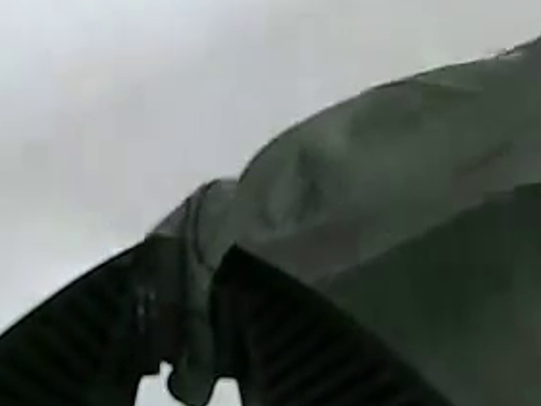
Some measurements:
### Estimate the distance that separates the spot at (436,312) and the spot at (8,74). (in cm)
16.1 centimetres

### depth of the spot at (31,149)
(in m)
0.290 metres

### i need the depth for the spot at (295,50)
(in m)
0.268 metres

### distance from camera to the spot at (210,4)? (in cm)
27.5 centimetres

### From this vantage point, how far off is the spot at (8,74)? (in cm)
29.2 centimetres

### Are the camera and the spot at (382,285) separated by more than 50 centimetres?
Nope

